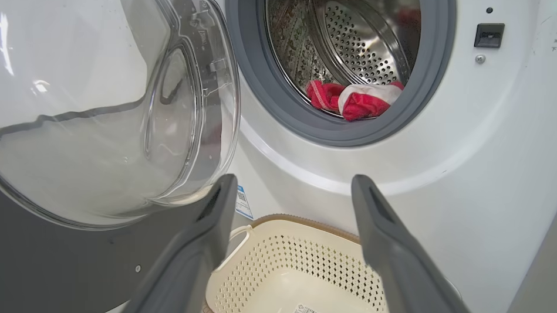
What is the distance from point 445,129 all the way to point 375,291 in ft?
1.054

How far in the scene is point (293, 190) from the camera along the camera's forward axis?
1.798ft

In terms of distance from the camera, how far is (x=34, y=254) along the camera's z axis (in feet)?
0.702

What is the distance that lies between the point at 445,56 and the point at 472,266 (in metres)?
0.278

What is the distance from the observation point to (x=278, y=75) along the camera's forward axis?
53.3 cm

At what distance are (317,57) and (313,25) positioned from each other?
3.21 inches

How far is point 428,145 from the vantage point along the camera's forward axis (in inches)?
13.76

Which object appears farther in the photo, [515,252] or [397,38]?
[397,38]

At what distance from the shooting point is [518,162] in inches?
10.98

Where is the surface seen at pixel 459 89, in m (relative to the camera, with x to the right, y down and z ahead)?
(0.191, -0.071, 0.301)

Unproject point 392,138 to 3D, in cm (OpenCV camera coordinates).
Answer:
(15.1, -2.5, 38.1)

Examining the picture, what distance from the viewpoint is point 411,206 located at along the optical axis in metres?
0.390

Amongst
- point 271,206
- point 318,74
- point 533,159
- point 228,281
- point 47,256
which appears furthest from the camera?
point 318,74

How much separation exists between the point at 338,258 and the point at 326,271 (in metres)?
0.056

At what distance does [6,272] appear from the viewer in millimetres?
199

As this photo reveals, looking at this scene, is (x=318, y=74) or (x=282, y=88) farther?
(x=318, y=74)

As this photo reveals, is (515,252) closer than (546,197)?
No

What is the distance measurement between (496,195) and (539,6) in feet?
0.620

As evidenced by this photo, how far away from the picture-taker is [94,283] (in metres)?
0.264

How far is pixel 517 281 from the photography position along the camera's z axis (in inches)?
13.49

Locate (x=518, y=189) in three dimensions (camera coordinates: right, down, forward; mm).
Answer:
(250, 34, 290)

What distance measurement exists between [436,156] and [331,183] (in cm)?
18.2

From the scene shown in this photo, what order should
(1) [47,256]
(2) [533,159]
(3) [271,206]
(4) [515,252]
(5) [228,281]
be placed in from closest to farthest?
(1) [47,256]
(2) [533,159]
(4) [515,252]
(5) [228,281]
(3) [271,206]
